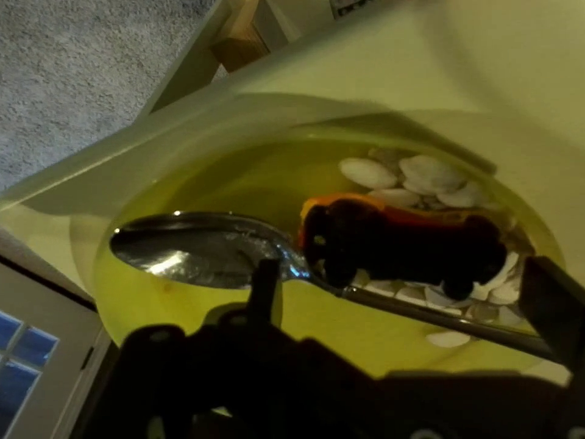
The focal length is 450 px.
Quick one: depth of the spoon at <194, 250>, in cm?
about 16.3 cm

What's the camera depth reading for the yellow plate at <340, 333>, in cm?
about 21.6 cm

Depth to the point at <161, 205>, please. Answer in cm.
about 16.8 cm

